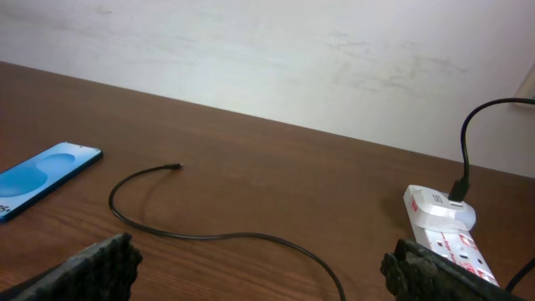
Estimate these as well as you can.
If the phone at 28,181 were nudged slightly to the right from the camera's view, would the phone at 28,181 and the white adapter at 440,216 end up further apart or closer together?
=> Closer together
If the phone at 28,181 and the white adapter at 440,216 swapped places, on which side of the phone at 28,181 would the white adapter at 440,216 then be in the image, right or left?
=> Left
